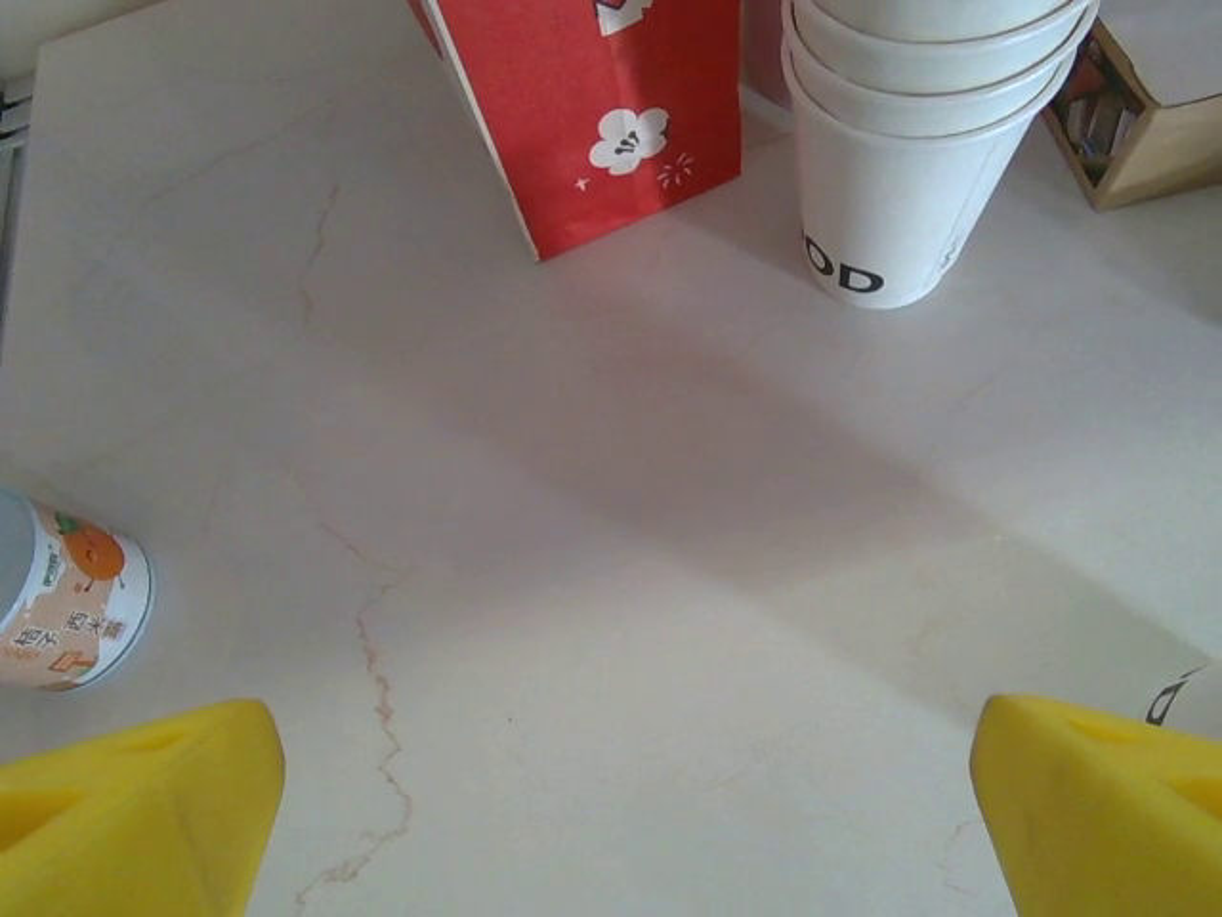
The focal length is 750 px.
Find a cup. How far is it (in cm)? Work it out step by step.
Location: (871, 62)
Edge pixels: (806, 47), (1060, 47)
Apparent span = 1060 - 806 = 254 px
Physical span ≈ 6.7 cm
Distance = focal length · physical span / apparent span = 750 · 6.7 / 254 = 19.8 cm
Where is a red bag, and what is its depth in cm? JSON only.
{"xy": [604, 104], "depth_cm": 29.3}
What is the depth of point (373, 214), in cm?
39.9
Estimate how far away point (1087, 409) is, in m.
0.29
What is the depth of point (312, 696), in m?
0.30
